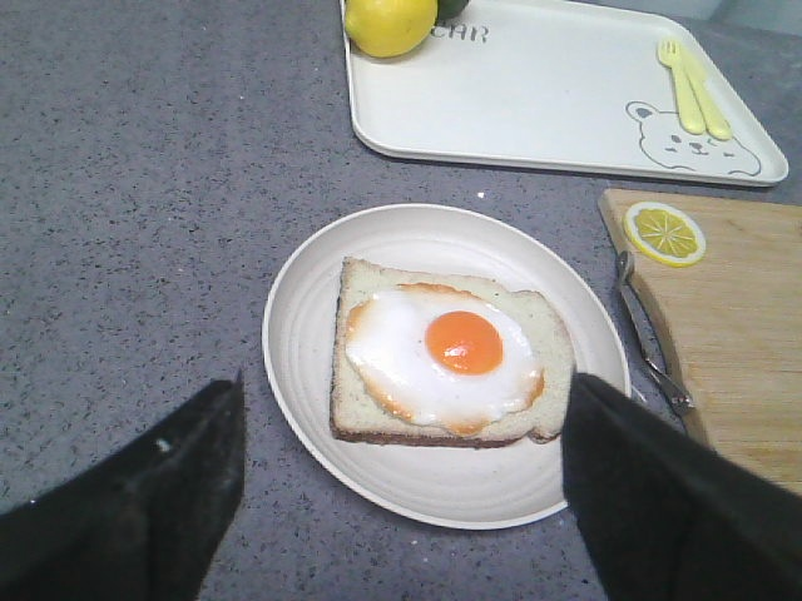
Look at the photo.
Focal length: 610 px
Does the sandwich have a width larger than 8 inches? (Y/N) N
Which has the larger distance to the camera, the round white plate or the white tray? My answer is the white tray.
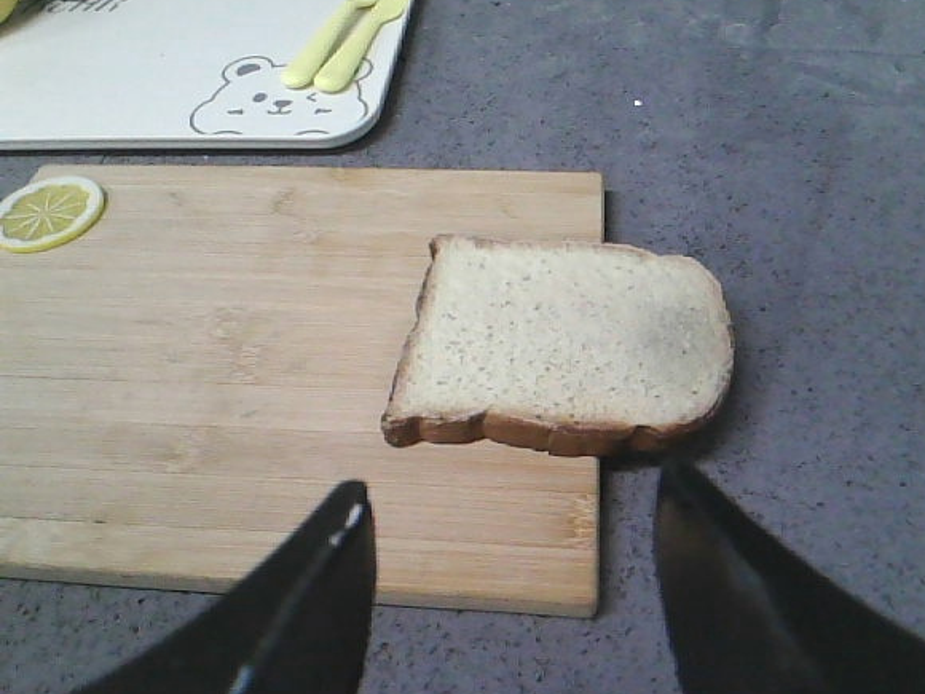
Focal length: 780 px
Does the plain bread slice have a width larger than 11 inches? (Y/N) N
